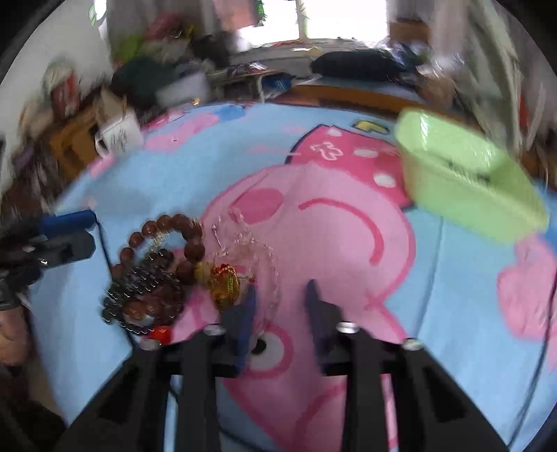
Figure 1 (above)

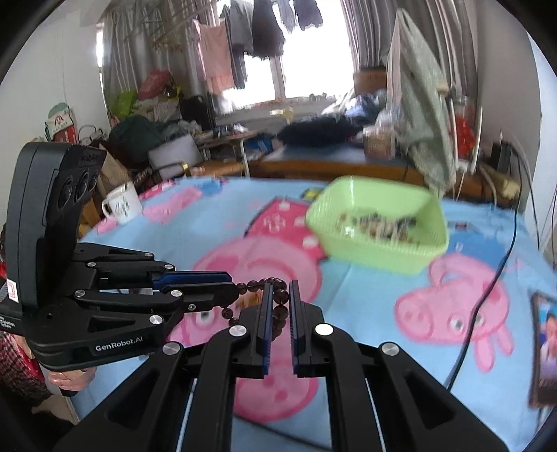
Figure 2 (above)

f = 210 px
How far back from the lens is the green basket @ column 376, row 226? around 281mm
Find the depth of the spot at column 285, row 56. around 1458mm
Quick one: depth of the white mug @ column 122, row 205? around 432mm
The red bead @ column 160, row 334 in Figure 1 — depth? around 108mm
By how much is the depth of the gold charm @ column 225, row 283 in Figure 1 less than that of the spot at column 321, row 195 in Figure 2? 165mm
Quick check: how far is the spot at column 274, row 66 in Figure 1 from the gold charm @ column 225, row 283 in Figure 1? around 2103mm
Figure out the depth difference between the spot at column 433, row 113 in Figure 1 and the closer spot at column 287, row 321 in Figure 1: around 148mm
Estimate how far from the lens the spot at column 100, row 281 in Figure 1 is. around 151mm
